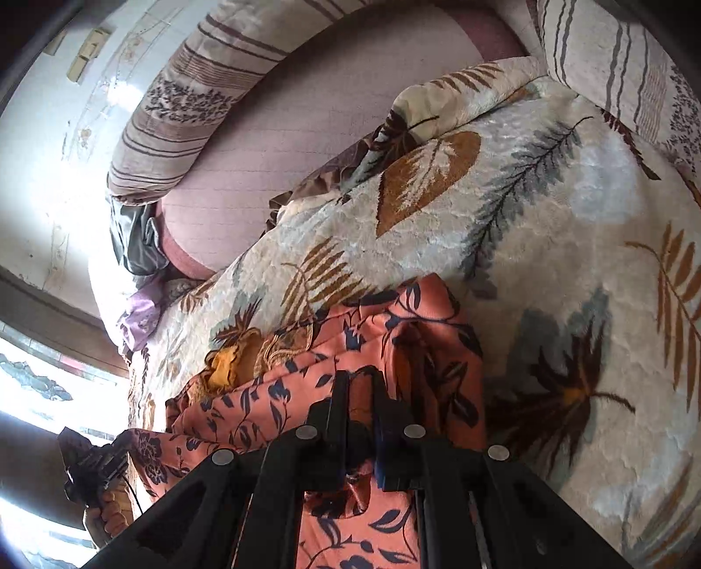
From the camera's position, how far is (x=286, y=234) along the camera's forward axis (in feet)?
1.21

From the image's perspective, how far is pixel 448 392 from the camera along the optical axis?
0.509ft

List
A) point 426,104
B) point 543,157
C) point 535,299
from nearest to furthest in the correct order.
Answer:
point 535,299 < point 543,157 < point 426,104

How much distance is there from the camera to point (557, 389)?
13.3 cm

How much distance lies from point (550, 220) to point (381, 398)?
0.641 ft

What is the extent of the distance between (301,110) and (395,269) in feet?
0.90

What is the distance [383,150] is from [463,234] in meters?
0.15

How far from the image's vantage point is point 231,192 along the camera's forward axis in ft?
1.26

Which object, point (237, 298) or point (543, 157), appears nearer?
point (543, 157)

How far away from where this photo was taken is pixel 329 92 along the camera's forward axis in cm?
28.1

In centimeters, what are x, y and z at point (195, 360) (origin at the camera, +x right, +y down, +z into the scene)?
(-28.4, 8.9, 42.5)

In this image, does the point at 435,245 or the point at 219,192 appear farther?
the point at 219,192

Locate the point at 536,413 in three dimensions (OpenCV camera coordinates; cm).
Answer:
(12.0, 6.7, 13.7)

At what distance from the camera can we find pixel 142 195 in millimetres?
331

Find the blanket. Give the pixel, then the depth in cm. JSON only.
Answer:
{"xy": [569, 218], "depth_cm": 15.6}

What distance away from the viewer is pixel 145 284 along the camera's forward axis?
500 mm

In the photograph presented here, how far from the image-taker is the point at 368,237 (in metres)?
0.28

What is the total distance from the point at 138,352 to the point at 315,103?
2.547 feet
